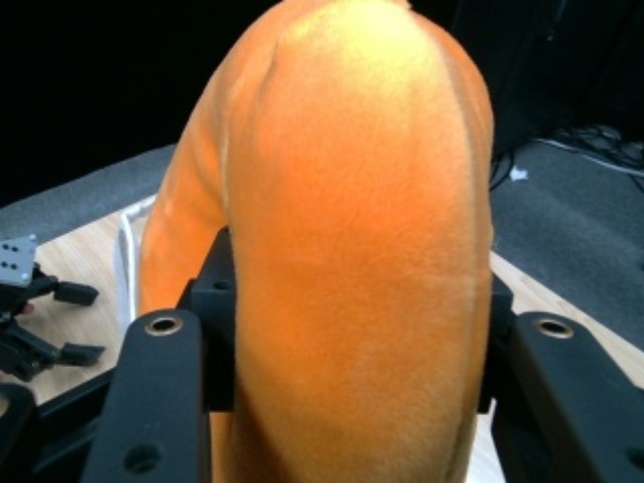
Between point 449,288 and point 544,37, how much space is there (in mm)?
1487

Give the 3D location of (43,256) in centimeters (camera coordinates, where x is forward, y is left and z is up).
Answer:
(50.7, 33.7, -1.8)

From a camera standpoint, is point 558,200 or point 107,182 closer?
point 107,182

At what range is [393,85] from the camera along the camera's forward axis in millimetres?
64

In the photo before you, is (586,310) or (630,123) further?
(630,123)

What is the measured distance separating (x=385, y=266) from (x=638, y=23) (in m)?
2.028

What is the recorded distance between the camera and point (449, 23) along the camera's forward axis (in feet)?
4.293

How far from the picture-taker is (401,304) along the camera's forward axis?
66 millimetres

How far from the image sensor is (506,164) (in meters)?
1.702

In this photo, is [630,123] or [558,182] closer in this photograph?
[558,182]

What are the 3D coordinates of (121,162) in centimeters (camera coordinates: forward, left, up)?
(150.1, 70.7, 28.1)

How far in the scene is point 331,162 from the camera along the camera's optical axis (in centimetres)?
6.5

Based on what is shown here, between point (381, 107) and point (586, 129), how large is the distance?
2.195m

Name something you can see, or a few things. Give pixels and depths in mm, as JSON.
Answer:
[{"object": "orange plush", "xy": [355, 250], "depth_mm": 65}]

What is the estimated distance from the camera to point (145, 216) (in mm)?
281

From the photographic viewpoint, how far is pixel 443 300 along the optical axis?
0.066m

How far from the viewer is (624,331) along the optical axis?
122.7 cm
